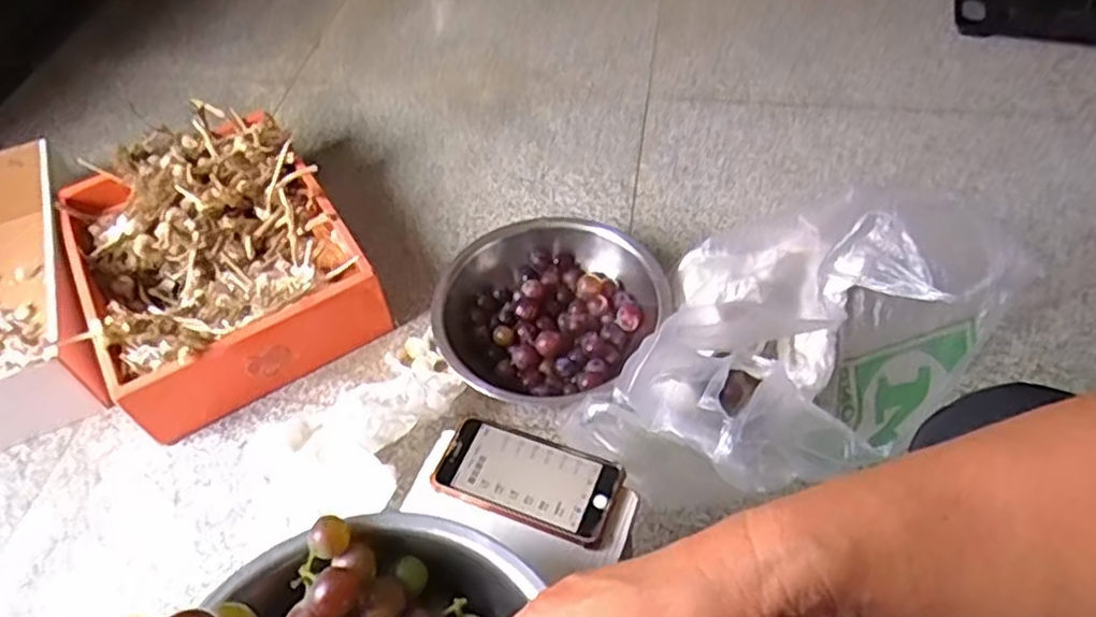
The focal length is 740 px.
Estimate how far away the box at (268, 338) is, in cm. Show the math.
Edges: (102, 377), (361, 244)
Actual span across the line of sight ~ 36.4 cm
Span in pixels = sqrt((361 - 102)**2 + (377 - 244)**2) = 291 px
Distance from the camera = focal length * actual span / span in pixels = 740 * 36.4 / 291 = 92.6 cm
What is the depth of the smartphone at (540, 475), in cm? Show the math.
Edges: (446, 447), (611, 511)
Actual span across the line of sight ~ 13.6 cm
Span in pixels = sqrt((611 - 446)**2 + (511 - 447)**2) = 177 px
Distance from the camera = focal length * actual span / span in pixels = 740 * 13.6 / 177 = 56.9 cm
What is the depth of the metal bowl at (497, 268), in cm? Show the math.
Edges: (430, 310), (672, 310)
Actual span across the line of sight ~ 28.3 cm
Span in pixels = 672 - 430 = 242 px
Distance from the camera = focal length * actual span / span in pixels = 740 * 28.3 / 242 = 86.5 cm
